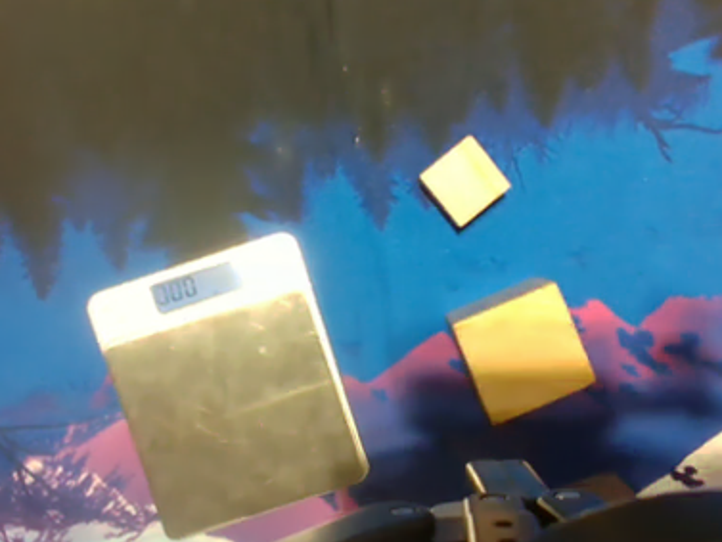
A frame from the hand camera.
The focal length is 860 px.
Moving sideways, through which edge could the scale at (209, 328) leave the frame after the shorter trip: right or left? left
The left gripper takes the block at (516, 332) and the right gripper takes the scale at (209, 328), both held across their width. Which gripper is opened further, left arm or right arm? right arm
